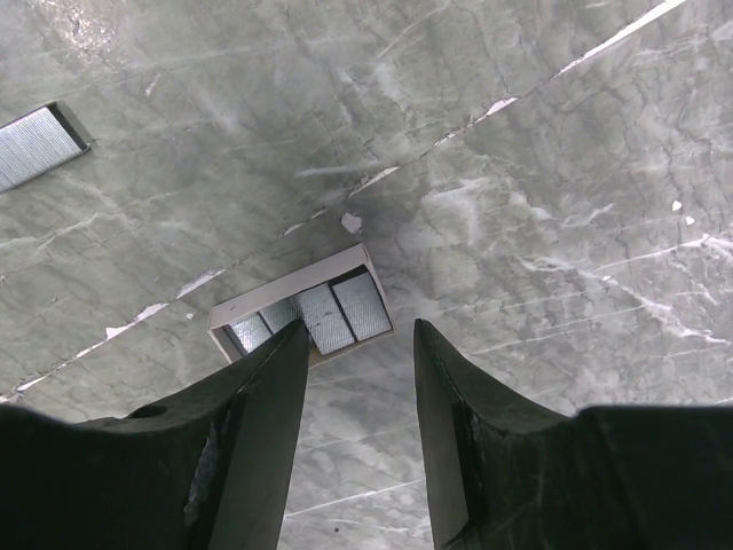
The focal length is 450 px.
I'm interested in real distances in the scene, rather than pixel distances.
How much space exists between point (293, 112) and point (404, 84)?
0.105 feet

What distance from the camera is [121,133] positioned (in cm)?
11.7

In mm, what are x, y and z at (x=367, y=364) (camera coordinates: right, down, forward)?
(-3, 35, 173)

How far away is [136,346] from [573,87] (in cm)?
16.1

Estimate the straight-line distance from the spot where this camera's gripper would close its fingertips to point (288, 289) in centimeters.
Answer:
2.7

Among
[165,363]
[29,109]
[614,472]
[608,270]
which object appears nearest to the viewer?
[614,472]

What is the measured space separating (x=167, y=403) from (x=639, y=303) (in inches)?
7.22

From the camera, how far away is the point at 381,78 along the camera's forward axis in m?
0.123

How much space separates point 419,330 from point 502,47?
8.3cm

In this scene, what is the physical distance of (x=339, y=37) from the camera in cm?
11.6

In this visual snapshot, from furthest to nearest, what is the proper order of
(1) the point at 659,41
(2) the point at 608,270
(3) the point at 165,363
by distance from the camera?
(2) the point at 608,270
(3) the point at 165,363
(1) the point at 659,41

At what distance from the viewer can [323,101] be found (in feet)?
0.404

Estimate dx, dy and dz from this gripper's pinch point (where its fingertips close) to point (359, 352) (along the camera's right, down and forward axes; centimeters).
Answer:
(-0.1, 1.1, 2.0)

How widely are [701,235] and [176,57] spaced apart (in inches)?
7.61

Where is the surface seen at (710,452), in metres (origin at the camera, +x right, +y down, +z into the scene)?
(0.024, 0.013, 0.032)

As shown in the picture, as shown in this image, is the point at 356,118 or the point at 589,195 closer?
the point at 356,118

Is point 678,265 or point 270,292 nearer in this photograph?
point 270,292

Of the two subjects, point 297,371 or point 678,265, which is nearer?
point 297,371

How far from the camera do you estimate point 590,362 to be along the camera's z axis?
20.0 centimetres

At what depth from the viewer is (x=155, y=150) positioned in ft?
0.396

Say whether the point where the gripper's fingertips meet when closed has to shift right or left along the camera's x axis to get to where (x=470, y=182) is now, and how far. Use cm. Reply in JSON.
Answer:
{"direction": "right", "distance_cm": 3.6}

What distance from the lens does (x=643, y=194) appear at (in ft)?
0.526

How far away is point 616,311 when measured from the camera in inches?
7.36

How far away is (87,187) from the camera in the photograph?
12.2cm

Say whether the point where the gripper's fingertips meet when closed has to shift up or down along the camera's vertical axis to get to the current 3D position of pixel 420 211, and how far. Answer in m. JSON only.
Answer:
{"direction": "up", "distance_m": 0.038}

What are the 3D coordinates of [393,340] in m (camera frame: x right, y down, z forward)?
(0.007, 0.026, 0.170)

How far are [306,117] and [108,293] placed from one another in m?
0.081
